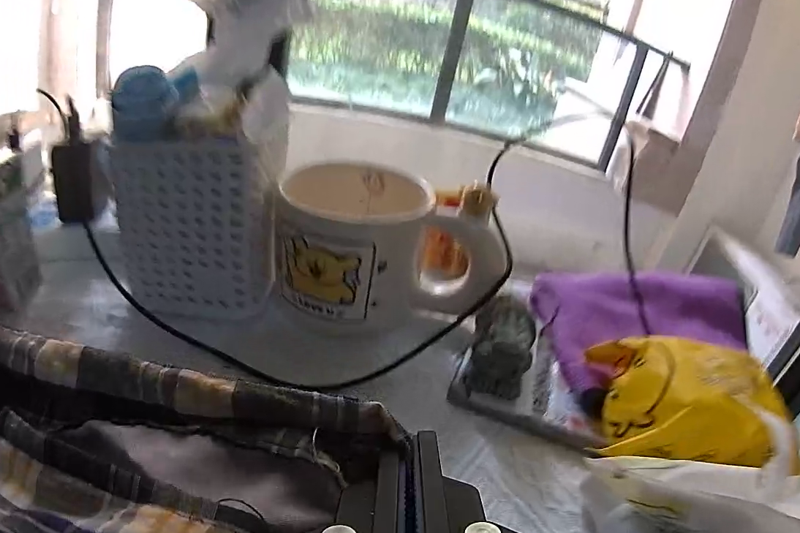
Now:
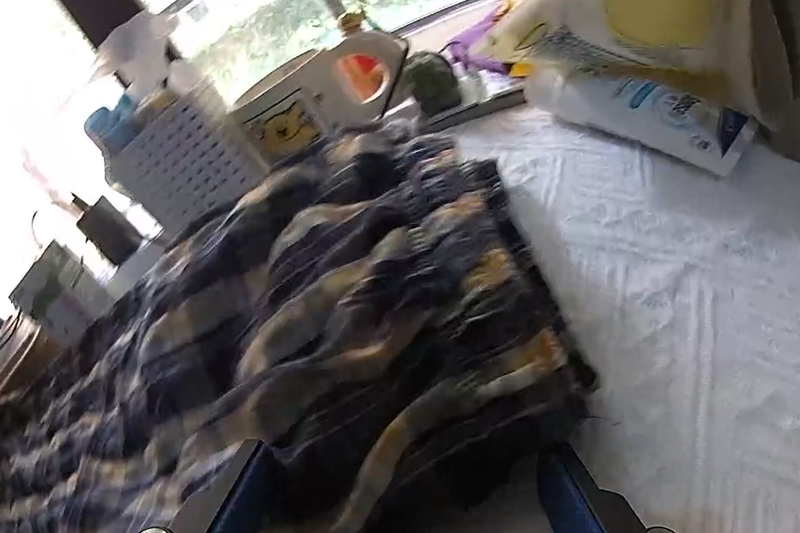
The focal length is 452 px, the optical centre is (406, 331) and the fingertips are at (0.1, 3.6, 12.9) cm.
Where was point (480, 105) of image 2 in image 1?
[531, 420]
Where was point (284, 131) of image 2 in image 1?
[320, 272]
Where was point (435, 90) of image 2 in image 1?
[501, 375]
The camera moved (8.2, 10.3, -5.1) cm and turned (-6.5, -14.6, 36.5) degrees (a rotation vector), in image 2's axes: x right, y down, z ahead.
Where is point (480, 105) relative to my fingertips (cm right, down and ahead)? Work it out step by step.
Match in image 1: (531, 420)
Lens distortion: noticeable, but triangulation still works here
Corrected for the turn = (531, 420) rotated by (6.5, 14.6, -36.5) degrees = (675, 238)
Parallax in x = 675 − 480 = 195 px
Pixels from centre = 675 − 406 = 269 px
Depth = (focal length × move right − pixels from centre × move ahead) ÷ parallax = (452 × 8.2 − 269 × (-5.1)) ÷ 195 = (3706.4 − (-1371.9)) ÷ 195 = 5078.3 ÷ 195 = 26.0 cm
Right of the camera ≈ 4.7 cm
Down from the camera ≈ -14.4 cm
From the fingertips = (right, down, depth) − fingertips = (4.7, -14.4, 26.0) − (0.1, 3.6, 12.9) = (4.6, -18.0, 13.1) cm
Would closing now pinch that exact spot? no
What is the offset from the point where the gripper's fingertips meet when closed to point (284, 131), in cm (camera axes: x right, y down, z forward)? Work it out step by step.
Match in image 1: (320, 272)
Lens distortion: too large to triangulate
Estimated depth ≈ 30.1 cm
Right of the camera ≈ -9.0 cm
Down from the camera ≈ -14.7 cm
From the fingertips = (right, down, depth) − fingertips = (-9.0, -14.7, 30.1) − (0.1, 3.6, 12.9) = (-9.1, -18.3, 17.2) cm
Would closing now pinch that exact spot? no
